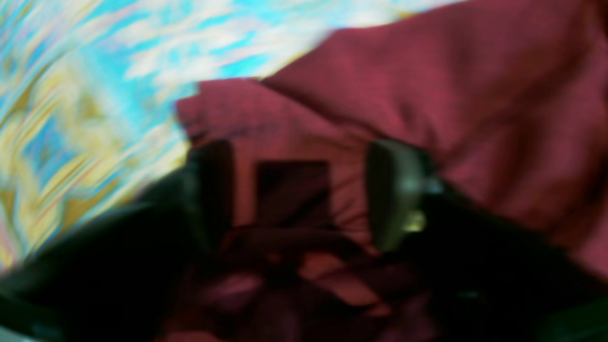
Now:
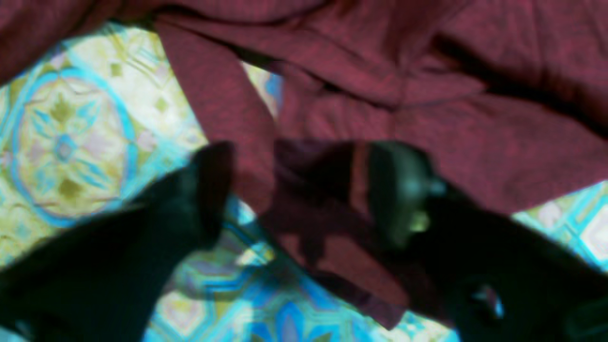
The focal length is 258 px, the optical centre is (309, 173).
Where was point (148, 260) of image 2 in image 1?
on the gripper
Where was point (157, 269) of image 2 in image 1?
on the gripper
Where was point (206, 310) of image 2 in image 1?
out of view
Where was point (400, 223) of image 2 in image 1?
on the gripper
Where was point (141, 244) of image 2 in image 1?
on the gripper
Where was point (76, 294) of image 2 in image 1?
on the gripper
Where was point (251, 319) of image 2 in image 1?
out of view
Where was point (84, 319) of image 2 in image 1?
on the gripper
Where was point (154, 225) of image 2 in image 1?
on the gripper
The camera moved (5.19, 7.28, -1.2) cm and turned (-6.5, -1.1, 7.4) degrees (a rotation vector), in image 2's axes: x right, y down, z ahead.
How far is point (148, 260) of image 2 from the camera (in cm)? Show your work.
Match in image 1: it moves with the camera, so can't triangulate
Estimated depth: about 6.8 cm
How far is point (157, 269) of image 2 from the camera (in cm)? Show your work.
Match in image 1: it moves with the camera, so can't triangulate
Estimated depth: about 7.2 cm
